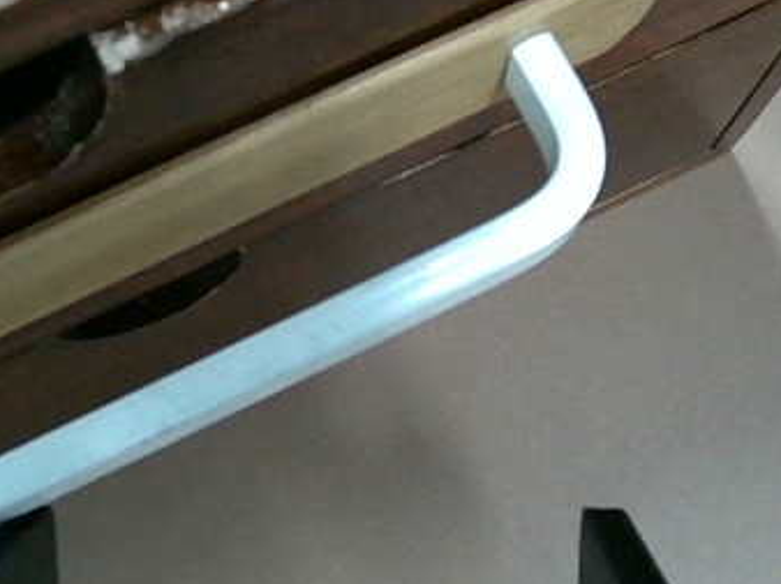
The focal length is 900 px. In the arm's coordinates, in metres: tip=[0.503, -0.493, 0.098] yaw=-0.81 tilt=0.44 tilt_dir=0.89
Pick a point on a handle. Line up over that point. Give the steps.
Handle: pixel (320, 333)
Where the gripper would land: (363, 548)
Gap right in the image ~ 0.006 m, after correcting for the viewing angle (in raw pixels, the point is left of the landing spot)
Gap up in the image ~ 0.031 m
Image right, in the arm's axes = (cos(yaw), sin(yaw)) = (cos(-0.81), sin(-0.81)) = (0.689, -0.724)
Image up, in the arm's axes = (-sin(yaw), cos(yaw)) = (0.724, 0.689)
Move = gap right * image right + gap up * image up = 0.006 * (0.689, -0.724) + 0.031 * (0.724, 0.689) = (0.027, 0.017) m
Target = tip + move = (0.503, -0.493) + (0.027, 0.017) = (0.530, -0.476) m
Distance to move = sqrt(0.027**2 + 0.017**2) = 0.032 m
Lined up before moving (within 0.02 m)? 0.032 >= 0.02, so no
